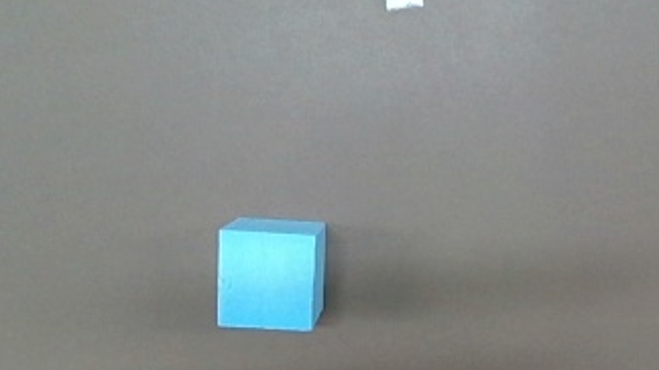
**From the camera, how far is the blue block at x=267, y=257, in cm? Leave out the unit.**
47.8

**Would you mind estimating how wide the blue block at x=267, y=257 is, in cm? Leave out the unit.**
6.2

